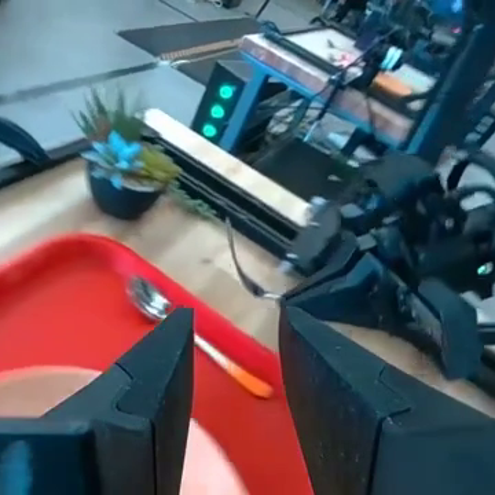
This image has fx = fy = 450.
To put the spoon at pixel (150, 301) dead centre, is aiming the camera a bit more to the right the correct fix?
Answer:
no
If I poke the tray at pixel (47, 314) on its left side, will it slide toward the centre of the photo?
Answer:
yes
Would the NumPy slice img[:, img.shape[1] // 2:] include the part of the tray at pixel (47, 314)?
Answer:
no
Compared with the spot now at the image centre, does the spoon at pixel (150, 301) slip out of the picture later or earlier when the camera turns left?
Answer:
later
